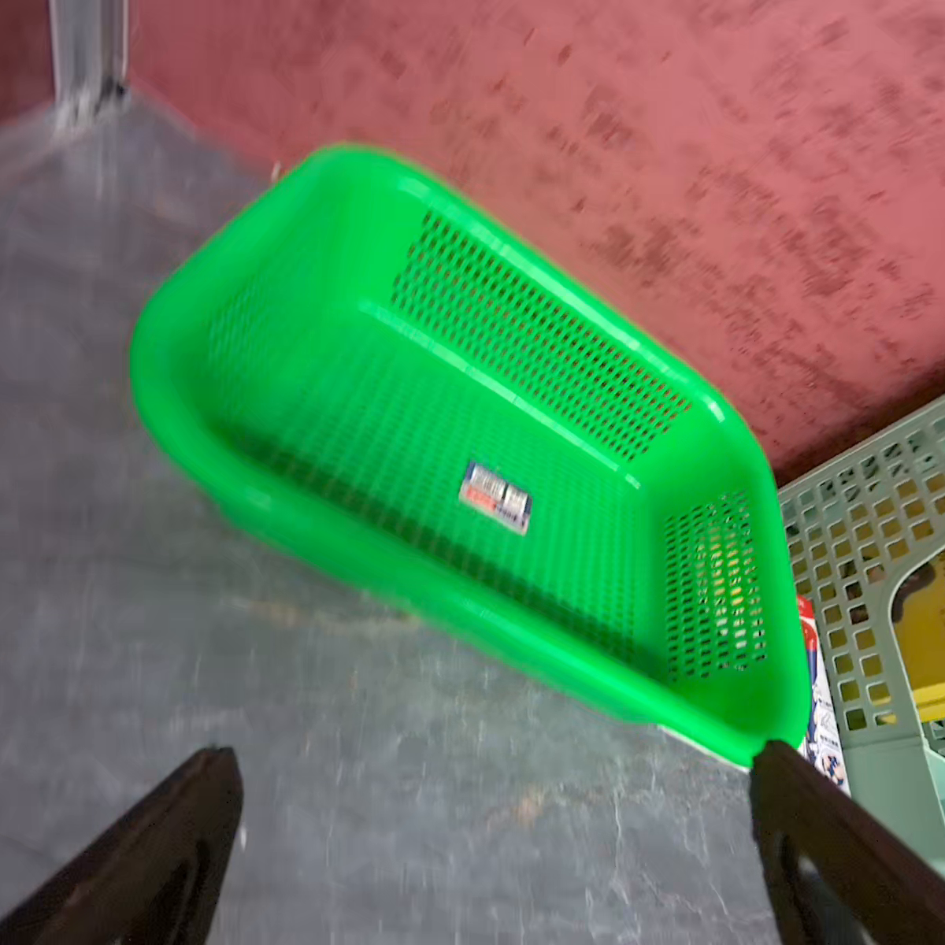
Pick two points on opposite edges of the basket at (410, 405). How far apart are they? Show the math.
Actual size ≈ 37.6 cm
Edge pixels: (197, 253), (808, 684)
Size in pixels = √((808 - 197)² + (684 - 253)²) = 748 px
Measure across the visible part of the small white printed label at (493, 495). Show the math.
Actual size ≈ 5.5 cm
Edge pixels: (463, 478), (529, 516)
Size in pixels = √((529 - 463)² + (516 - 478)²) = 76 px
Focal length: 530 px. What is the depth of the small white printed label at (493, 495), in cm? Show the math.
Distance = focal length × actual size / size in pixels = 530 × 5.5 / 76 = 38.4 cm
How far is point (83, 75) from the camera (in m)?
0.404
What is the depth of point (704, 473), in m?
0.438
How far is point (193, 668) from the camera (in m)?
0.240
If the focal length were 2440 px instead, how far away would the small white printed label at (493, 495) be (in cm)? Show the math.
Distance = focal length × actual size / size in pixels = 2440 × 5.5 / 76 = 176.6 cm
